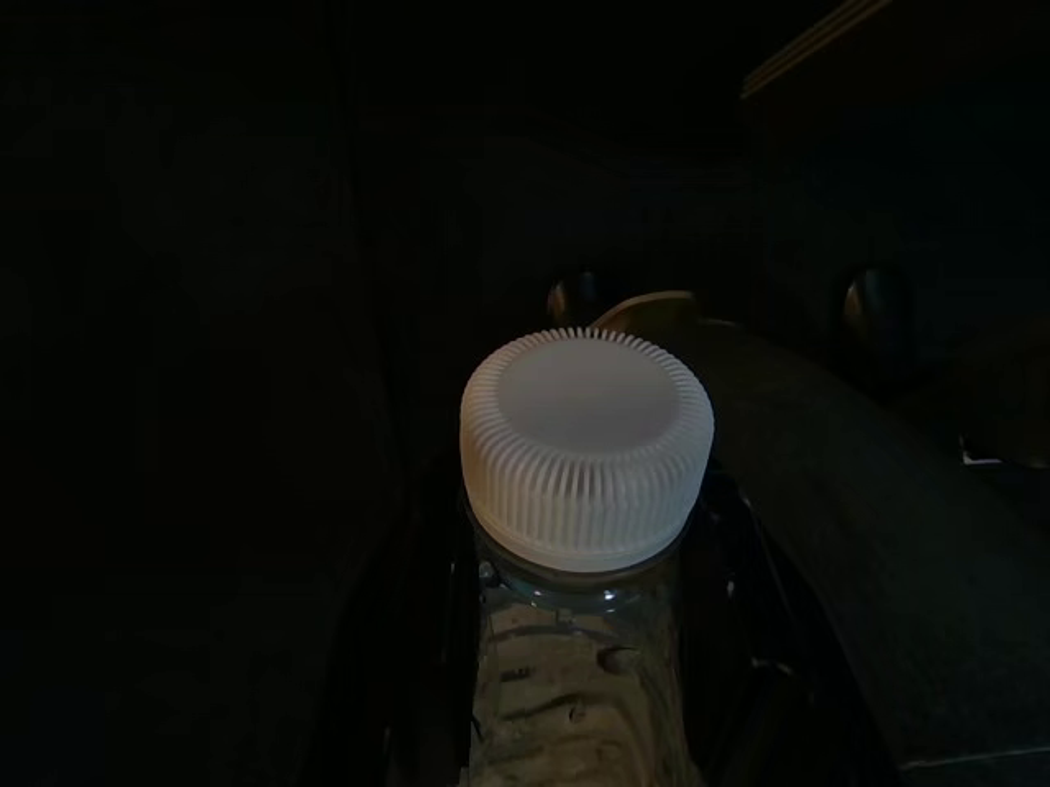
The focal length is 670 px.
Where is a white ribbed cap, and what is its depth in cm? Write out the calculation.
Location: (588, 425)
Edges: (461, 450), (709, 450)
Span in pixels = 709 − 461 = 248 px
Actual span ≈ 2.8 cm
Distance from the camera = focal length × actual span / span in pixels = 670 × 2.8 / 248 = 7.6 cm
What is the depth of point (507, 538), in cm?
7.4
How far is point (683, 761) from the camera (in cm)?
8.2
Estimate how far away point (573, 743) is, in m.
0.09
